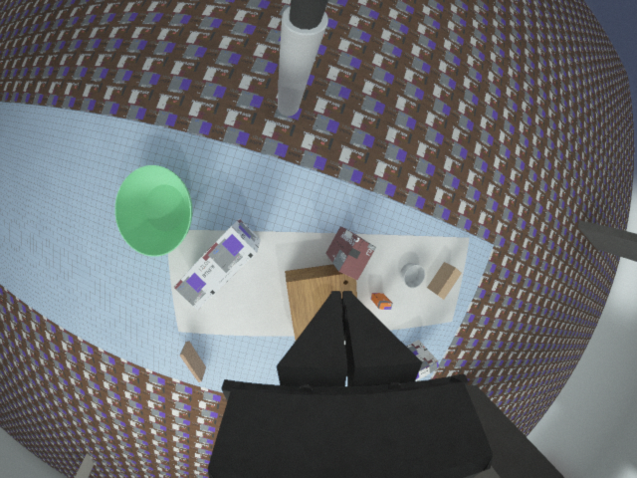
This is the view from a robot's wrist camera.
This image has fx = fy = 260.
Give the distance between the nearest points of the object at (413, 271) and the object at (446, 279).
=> About 39 mm
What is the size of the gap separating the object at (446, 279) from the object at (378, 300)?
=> About 109 mm
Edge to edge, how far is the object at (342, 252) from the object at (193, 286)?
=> About 124 mm
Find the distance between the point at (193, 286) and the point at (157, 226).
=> About 155 mm
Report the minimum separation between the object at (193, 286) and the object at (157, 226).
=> About 40 mm
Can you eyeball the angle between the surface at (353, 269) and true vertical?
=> About 90 deg
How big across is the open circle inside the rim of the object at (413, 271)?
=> About 48 mm
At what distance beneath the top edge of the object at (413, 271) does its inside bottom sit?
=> About 23 mm
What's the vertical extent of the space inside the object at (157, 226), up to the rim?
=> About 60 mm
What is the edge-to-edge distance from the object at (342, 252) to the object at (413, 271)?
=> About 126 mm
